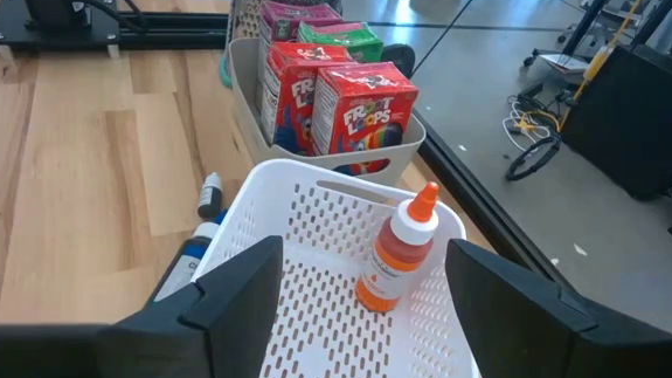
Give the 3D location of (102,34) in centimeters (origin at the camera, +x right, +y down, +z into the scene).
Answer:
(-28.3, -18.7, 45.3)

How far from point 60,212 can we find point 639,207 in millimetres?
2357

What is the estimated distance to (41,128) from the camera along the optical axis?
0.360 metres

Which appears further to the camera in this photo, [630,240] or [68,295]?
[630,240]

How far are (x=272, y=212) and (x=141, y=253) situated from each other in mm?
105

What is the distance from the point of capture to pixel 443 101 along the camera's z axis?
2.278 m

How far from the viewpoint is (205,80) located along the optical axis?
0.469 metres

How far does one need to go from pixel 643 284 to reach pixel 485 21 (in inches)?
107.02

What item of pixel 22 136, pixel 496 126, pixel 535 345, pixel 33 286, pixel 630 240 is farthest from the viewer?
pixel 496 126

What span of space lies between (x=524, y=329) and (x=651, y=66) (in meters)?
2.309

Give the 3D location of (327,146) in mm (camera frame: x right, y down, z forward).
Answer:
(-7, -33, 301)

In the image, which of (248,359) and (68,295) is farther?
(68,295)

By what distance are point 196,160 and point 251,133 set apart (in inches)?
2.41

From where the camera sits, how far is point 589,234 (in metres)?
1.672

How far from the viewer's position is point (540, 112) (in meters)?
2.277

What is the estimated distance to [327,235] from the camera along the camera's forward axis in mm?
300

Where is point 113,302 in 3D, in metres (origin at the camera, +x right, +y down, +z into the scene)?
(-0.152, 0.078, 0.259)

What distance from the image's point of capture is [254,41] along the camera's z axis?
393mm

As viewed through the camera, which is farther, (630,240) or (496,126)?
(496,126)

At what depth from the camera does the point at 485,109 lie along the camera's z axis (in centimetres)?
229.4

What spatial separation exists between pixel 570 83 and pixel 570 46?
1.963 ft

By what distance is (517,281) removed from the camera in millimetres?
75

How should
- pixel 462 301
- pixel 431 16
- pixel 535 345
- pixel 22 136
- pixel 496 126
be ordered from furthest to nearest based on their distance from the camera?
1. pixel 431 16
2. pixel 496 126
3. pixel 22 136
4. pixel 462 301
5. pixel 535 345
